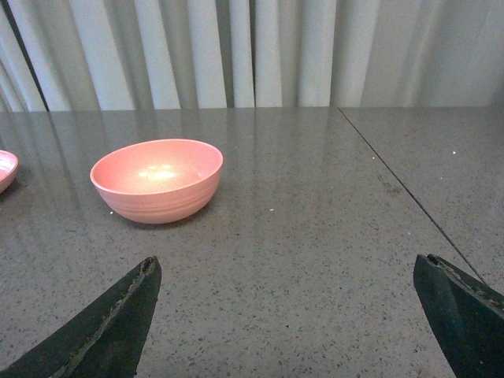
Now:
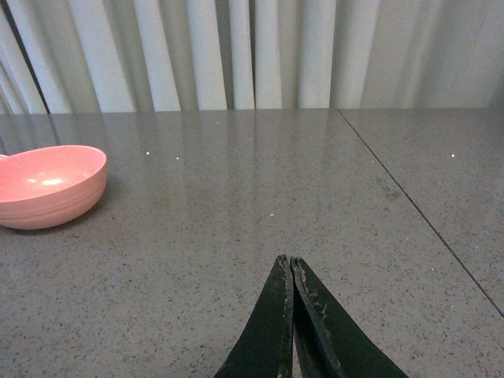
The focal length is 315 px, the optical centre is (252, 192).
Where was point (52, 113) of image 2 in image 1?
[51, 110]
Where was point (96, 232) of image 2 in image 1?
[94, 227]
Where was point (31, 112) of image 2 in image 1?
[30, 109]
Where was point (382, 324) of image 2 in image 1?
[384, 318]
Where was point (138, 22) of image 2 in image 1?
[138, 20]
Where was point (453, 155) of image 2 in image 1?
[454, 152]
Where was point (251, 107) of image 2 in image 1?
[251, 105]
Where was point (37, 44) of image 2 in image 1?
[37, 42]
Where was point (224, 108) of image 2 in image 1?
[223, 106]
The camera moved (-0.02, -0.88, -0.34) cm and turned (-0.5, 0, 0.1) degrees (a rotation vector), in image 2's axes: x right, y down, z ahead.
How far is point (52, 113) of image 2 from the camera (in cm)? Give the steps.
Match in image 1: (51, 110)
Lens distortion: small
Corrected for the turn = (51, 110) rotated by (0.5, 0, -0.1) degrees = (50, 107)
Shift in y = 107 - 113 = -6 px, too small to triangulate
Depth by eye ≈ 71.1 cm
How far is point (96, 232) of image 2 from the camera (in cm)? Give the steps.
Match in image 1: (94, 227)
Lens distortion: small
Corrected for the turn = (94, 227) rotated by (0.5, 0, -0.1) degrees = (94, 224)
Shift in y = 224 - 232 = -8 px, too small to triangulate
Depth by eye ≈ 32.1 cm
